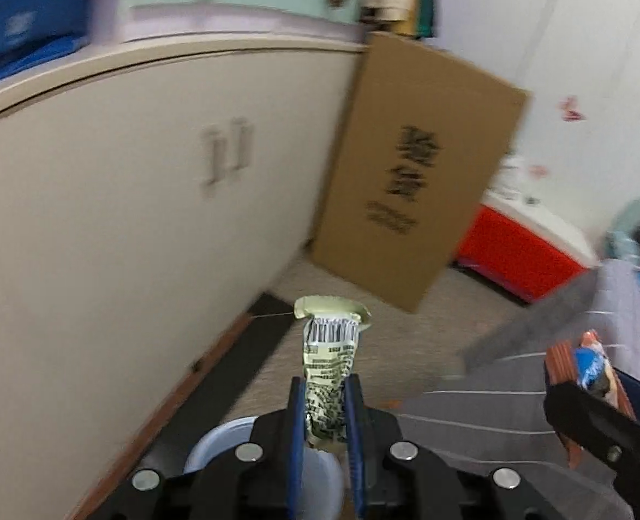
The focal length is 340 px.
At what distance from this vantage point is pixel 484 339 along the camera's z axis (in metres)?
0.491

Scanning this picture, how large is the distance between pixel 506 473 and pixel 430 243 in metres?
0.996

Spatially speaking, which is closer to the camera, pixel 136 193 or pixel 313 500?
pixel 136 193

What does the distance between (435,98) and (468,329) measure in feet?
2.753

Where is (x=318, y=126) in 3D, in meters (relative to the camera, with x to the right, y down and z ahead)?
(-0.004, -0.343, 0.814)

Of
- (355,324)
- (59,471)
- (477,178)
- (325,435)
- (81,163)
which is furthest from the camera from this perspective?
(477,178)

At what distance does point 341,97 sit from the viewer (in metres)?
0.856

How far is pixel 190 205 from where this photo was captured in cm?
51.3

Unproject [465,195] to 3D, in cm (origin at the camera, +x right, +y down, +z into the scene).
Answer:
(40.5, -19.2, 87.6)

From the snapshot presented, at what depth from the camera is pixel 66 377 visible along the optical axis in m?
0.363

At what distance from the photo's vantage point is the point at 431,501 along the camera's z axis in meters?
0.056

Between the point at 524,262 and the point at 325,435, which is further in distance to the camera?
the point at 524,262

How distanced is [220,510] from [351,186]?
101.0 cm

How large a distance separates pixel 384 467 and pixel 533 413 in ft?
0.816

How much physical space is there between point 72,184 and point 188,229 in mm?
260

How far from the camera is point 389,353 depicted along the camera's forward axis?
3.327 feet

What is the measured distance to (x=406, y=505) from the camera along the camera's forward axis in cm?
6.0

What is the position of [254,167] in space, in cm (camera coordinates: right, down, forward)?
(-12.8, -18.4, 64.1)

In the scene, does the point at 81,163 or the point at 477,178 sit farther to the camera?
the point at 477,178

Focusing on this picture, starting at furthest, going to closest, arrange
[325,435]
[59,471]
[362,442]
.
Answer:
[59,471]
[325,435]
[362,442]

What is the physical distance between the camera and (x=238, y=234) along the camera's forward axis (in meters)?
0.719

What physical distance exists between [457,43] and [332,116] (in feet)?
2.841

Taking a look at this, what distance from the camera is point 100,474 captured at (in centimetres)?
50.3
